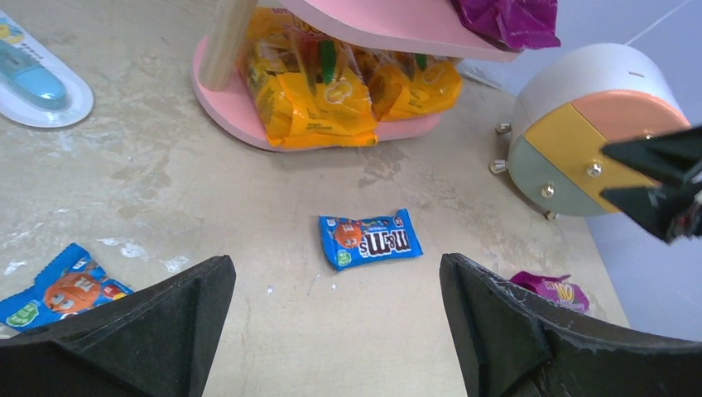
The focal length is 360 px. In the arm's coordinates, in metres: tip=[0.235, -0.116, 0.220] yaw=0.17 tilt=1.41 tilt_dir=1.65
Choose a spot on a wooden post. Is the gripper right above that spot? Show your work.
Wooden post: at (225, 33)
Where the gripper would land: (224, 342)
Error right in the image: about -0.071 m
Error up in the image: about 0.238 m
Image right, in the arm's axes = (cos(yaw), sin(yaw)) = (cos(0.17), sin(0.17)) = (0.986, 0.169)
Image up, in the arm's axes = (-sin(yaw), cos(yaw)) = (-0.169, 0.986)
Move = error right * image right + error up * image up = -0.071 * (0.986, 0.169) + 0.238 * (-0.169, 0.986) = (-0.110, 0.223) m
Goal = tip + move = (0.235, -0.116) + (-0.110, 0.223) = (0.125, 0.107) m
Length of the move = sqrt((-0.110)^2 + 0.223^2) = 0.249 m
Lined up (within 0.02 m)? 0.249 >= 0.02, so no
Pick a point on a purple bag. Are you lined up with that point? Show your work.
Purple bag: at (515, 21)
Where the gripper would land: (224, 342)
Error right in the image: about 0.197 m
Error up in the image: about 0.313 m
Image right, in the arm's axes = (cos(yaw), sin(yaw)) = (cos(0.17), sin(0.17)) = (0.986, 0.169)
Image up, in the arm's axes = (-sin(yaw), cos(yaw)) = (-0.169, 0.986)
Move = error right * image right + error up * image up = 0.197 * (0.986, 0.169) + 0.313 * (-0.169, 0.986) = (0.141, 0.342) m
Goal = tip + move = (0.235, -0.116) + (0.141, 0.342) = (0.376, 0.226) m
Length of the move = sqrt(0.141^2 + 0.342^2) = 0.370 m
Lined up (within 0.02 m)? 0.370 >= 0.02, so no
